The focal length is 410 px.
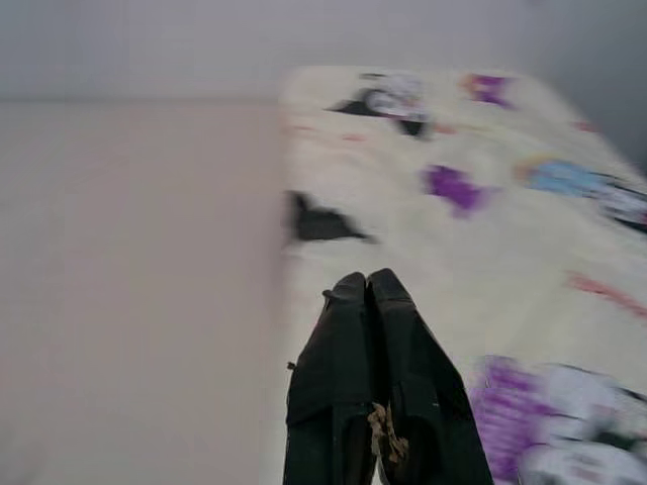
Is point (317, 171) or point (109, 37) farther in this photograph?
point (109, 37)

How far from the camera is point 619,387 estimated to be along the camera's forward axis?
372mm

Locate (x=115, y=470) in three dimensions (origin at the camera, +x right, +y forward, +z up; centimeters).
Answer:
(-18.1, 35.5, -20.5)

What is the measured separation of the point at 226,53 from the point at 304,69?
0.172m

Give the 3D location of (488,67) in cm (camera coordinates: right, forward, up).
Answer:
(37.8, 92.7, 38.4)

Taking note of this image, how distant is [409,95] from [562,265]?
1.614 feet

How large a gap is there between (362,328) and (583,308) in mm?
468

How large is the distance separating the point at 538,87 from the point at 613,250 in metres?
0.503

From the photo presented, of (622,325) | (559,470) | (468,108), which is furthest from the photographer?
(468,108)

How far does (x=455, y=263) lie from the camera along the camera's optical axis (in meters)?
0.500

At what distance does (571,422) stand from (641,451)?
2.09 inches

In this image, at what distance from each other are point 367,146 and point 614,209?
383 millimetres

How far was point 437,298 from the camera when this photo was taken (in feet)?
1.478

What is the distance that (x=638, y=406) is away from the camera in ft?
1.183

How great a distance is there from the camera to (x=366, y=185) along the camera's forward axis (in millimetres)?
595

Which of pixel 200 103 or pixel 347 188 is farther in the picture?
pixel 200 103

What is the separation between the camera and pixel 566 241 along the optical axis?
542mm

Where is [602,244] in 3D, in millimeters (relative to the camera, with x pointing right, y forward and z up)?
(372, 541, -11)

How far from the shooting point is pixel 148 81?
2.978 ft

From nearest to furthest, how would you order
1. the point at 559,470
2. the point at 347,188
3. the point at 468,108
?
the point at 559,470 → the point at 347,188 → the point at 468,108

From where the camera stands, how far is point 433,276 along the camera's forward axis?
1.573 ft

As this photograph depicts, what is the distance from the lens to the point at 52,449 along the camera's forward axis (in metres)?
0.367
